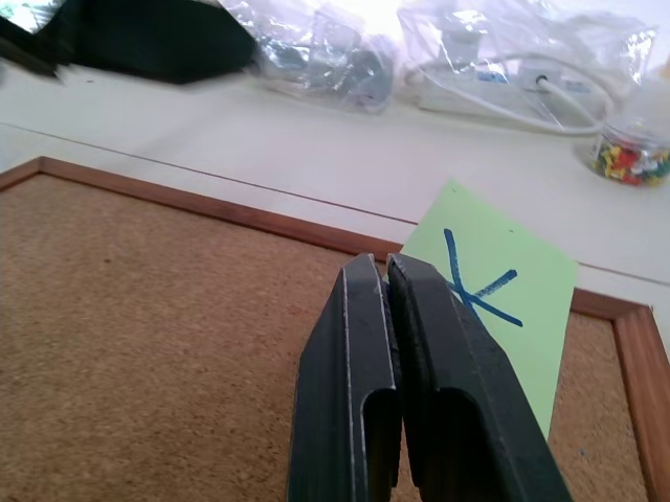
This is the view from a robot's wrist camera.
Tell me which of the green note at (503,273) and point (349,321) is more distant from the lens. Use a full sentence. Of the pair the green note at (503,273) and point (349,321), the one farther out is the green note at (503,273).
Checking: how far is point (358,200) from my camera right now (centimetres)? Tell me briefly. The distance between the lens and point (358,200) is 28.8 cm.
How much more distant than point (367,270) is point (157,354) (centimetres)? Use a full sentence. In this image, point (157,354) is behind point (367,270) by roughly 8.6 cm.
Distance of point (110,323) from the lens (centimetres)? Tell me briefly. Point (110,323) has a depth from the camera of 18.3 cm.
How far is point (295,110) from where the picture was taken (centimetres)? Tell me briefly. The camera is separated from point (295,110) by 43.0 cm.
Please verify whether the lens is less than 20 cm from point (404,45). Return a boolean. False
